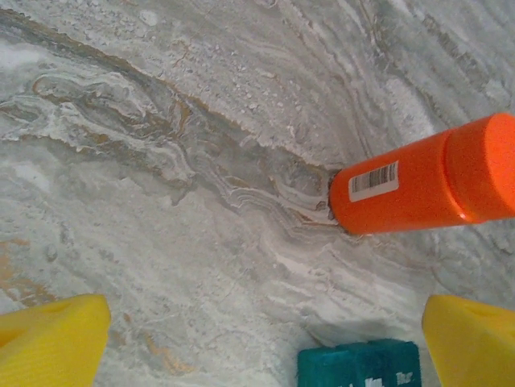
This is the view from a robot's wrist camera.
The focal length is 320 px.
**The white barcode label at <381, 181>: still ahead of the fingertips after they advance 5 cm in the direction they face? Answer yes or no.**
Yes

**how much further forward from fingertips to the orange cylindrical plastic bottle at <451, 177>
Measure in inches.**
About 2.8 in

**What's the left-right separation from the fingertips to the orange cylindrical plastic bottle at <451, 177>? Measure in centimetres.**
Right: 8.9 cm

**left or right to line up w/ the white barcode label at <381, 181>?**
Right

